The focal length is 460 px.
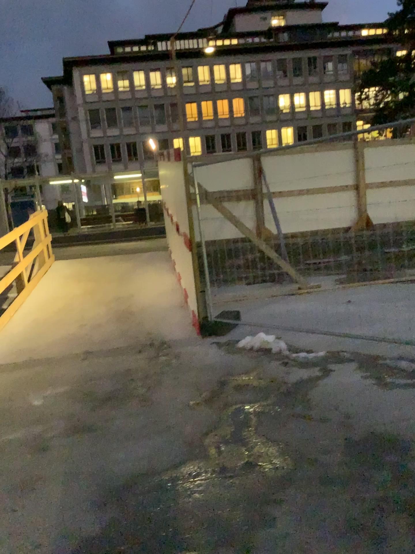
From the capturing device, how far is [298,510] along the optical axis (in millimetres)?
2203

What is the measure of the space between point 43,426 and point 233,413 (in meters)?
1.41

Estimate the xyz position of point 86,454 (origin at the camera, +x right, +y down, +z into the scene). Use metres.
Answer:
(-0.77, 1.17, 2.92)

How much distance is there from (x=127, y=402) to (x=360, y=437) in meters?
1.81

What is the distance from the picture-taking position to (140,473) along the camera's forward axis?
105 inches

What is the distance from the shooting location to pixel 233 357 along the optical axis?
4492 mm

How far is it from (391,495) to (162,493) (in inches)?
45.8

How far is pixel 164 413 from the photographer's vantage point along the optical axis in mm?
3418

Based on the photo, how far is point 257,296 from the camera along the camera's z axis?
16.3 feet

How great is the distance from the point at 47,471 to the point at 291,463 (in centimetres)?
146

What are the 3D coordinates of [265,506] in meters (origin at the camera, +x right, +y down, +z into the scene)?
(0.29, 1.16, 2.26)

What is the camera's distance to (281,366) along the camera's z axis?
163 inches

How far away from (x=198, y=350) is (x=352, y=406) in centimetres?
191

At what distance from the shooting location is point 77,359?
191 inches

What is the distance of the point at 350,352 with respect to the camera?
4227 millimetres

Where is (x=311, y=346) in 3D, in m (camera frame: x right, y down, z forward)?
(1.03, 0.74, 4.50)

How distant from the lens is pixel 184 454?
9.25 feet
